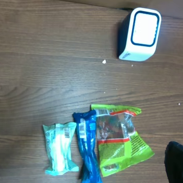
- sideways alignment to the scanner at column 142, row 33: Right by 17.2 cm
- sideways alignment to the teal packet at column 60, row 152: Left by 3.7 cm
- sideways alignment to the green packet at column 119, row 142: Right by 10.9 cm
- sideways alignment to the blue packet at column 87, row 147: Right by 2.8 cm
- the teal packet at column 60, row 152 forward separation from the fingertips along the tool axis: 21.7 cm
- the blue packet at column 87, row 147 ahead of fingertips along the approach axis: 23.7 cm
